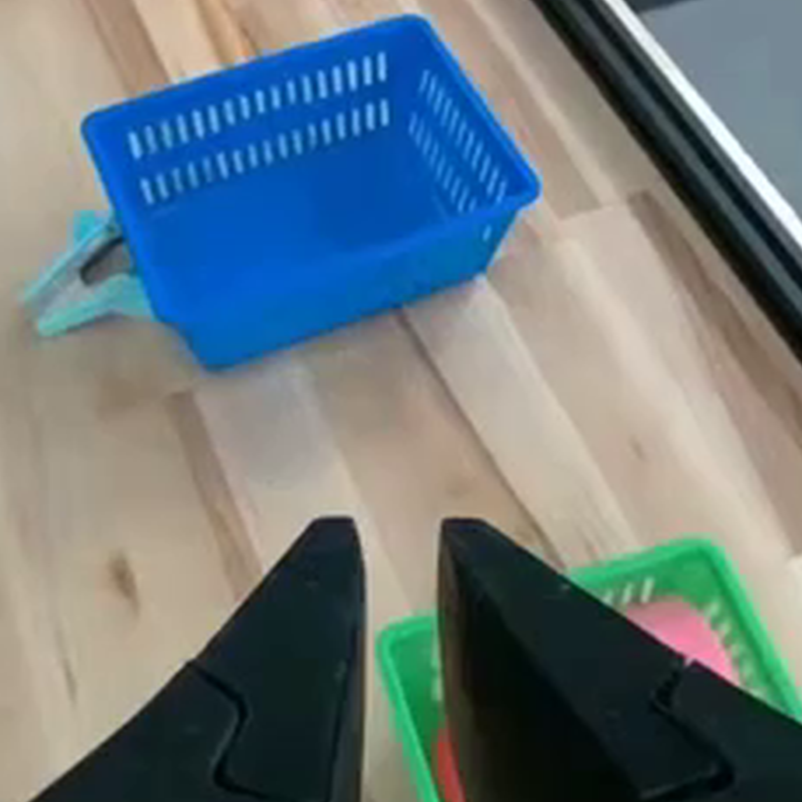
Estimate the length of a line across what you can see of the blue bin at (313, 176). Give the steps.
Real span ≈ 12.1 cm
Edges: (273, 55), (368, 315)
Apparent span = sqrt((368 - 273)^2 + (315 - 55)^2) = 277 px
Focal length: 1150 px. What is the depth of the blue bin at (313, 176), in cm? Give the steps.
Distance from the camera = focal length * real span / apparent span = 1150 * 12.1 / 277 = 50.2 cm
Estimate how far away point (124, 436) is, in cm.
45.0
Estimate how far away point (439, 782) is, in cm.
34.1
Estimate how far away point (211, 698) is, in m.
0.071
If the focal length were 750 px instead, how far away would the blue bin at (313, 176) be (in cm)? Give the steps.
Distance from the camera = focal length * real span / apparent span = 750 * 12.1 / 277 = 32.8 cm
